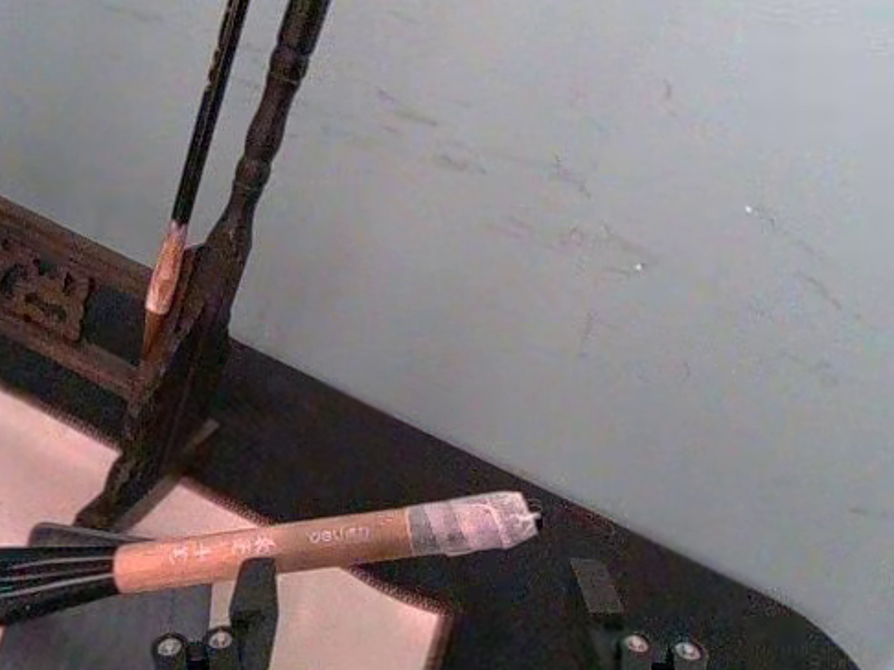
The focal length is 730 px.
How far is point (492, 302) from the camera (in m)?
0.440
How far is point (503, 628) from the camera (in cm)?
34.4
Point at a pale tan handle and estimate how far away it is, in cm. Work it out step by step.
Position in the image: (464, 525)
Endpoints: (115, 570), (536, 515)
Apparent size = sqrt((536 - 115)**2 + (570 - 515)**2) = 425 px
Real size ~ 11.4 cm
Depth = focal length * real size / apparent size = 730 * 11.4 / 425 = 19.6 cm
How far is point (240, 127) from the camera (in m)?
0.444
